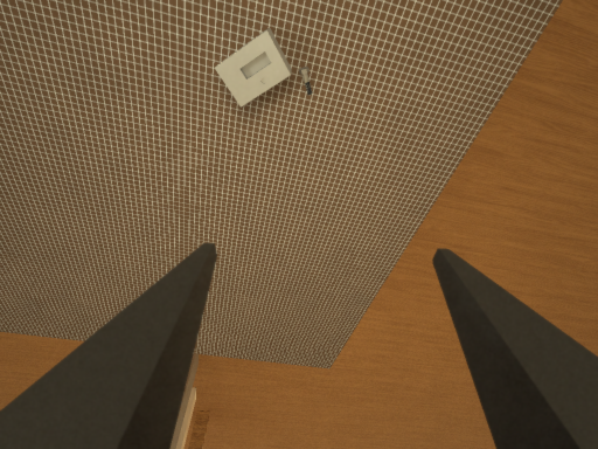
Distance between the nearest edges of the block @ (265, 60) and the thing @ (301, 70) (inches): 0.4
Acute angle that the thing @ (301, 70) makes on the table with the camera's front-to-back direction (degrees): 16
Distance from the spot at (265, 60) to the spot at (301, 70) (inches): 2.2
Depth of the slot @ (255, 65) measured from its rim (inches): 0.4
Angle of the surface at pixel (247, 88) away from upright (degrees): 90
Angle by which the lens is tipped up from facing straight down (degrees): 38
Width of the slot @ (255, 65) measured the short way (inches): 0.6
